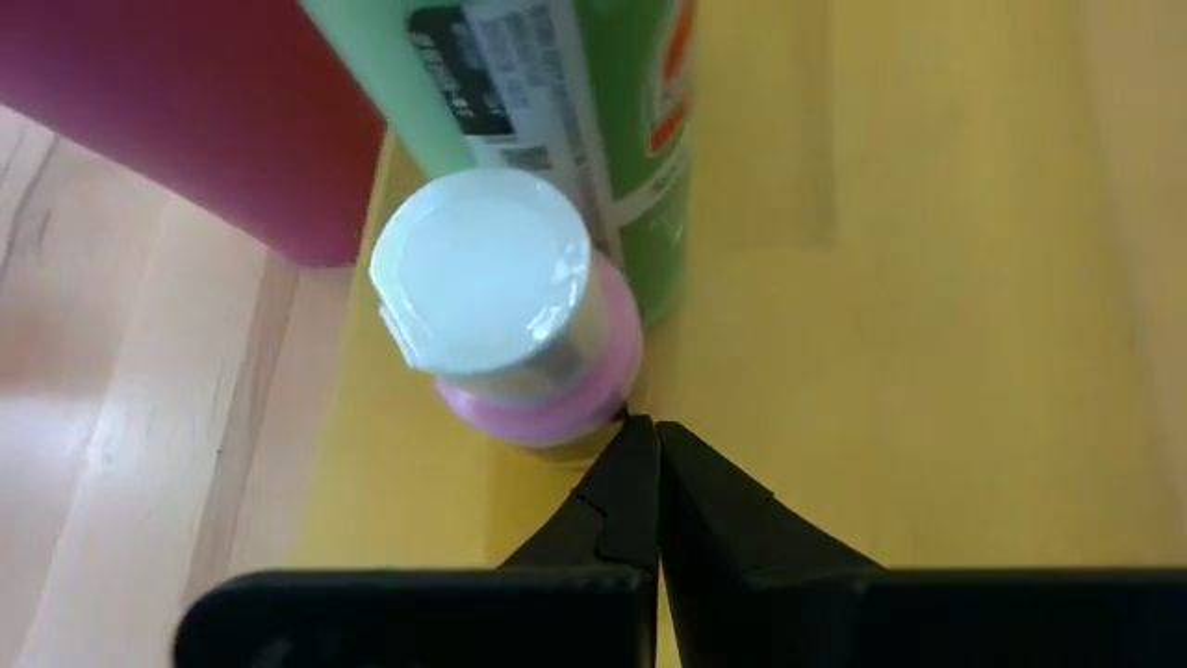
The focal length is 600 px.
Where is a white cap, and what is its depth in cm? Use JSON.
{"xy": [485, 251], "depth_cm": 7.9}
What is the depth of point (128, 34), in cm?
10.2
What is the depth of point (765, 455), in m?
0.155
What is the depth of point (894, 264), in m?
0.165
